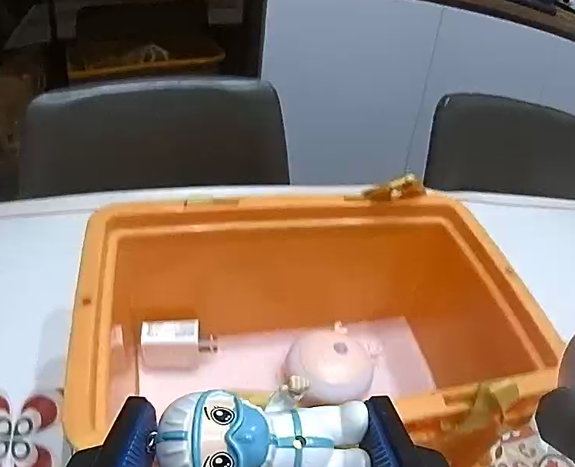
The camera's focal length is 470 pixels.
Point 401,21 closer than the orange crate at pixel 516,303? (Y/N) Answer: N.
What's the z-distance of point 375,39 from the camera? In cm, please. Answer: 94.2 centimetres.
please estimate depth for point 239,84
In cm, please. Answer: 64.9 centimetres.
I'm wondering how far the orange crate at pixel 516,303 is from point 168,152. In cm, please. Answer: 49.9 centimetres.
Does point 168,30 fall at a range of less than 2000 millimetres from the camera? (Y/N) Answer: Y.
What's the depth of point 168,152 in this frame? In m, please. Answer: 0.644 metres.
